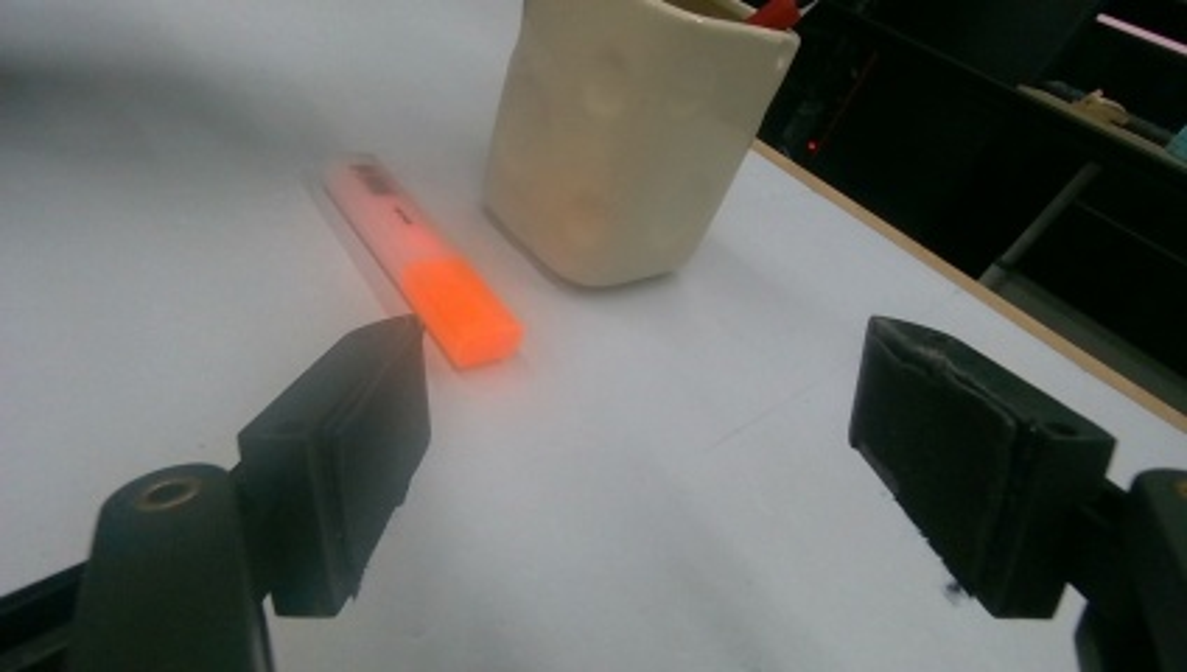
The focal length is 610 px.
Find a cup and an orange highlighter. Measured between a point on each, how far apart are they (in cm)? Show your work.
Cup: pixel (645, 77), depth ≈ 18.8 cm
Orange highlighter: pixel (471, 326), depth ≈ 18.7 cm
Difference in the image plane ≈ 9.4 cm
Depth difference = 18.8 − 18.7 = 0.1 cm
Distance = √(difference in the image plane² + depth difference²) = √(9.4² + 0.1²) = 9.4 cm
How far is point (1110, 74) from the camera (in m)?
1.285
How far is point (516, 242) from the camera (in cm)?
25.9
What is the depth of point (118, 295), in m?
0.171
